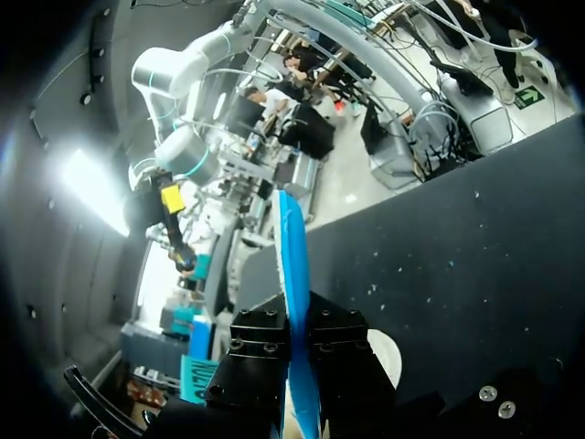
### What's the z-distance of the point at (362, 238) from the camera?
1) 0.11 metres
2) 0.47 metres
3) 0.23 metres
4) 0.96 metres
3

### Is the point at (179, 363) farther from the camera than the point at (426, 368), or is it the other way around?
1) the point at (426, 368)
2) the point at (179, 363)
2

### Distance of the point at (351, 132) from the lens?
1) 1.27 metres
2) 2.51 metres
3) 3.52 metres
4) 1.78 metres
4

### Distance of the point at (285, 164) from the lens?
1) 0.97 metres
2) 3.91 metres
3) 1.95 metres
3

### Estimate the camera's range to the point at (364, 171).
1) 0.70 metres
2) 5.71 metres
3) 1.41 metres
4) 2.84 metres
3

